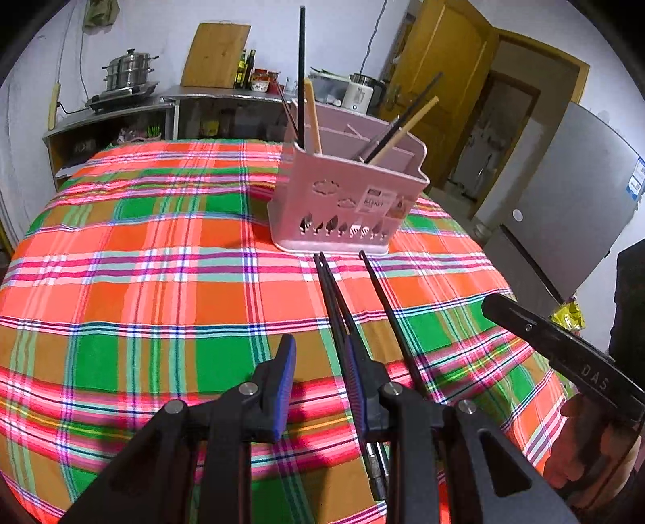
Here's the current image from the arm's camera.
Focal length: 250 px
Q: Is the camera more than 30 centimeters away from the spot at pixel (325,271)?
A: no
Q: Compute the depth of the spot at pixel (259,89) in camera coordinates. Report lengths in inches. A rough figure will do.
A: 42 inches
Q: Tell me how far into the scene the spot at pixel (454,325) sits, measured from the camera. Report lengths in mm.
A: 248 millimeters
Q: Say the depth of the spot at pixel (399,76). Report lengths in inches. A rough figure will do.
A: 41 inches
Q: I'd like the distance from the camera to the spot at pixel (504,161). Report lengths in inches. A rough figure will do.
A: 79 inches
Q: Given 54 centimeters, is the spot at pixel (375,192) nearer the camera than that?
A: yes
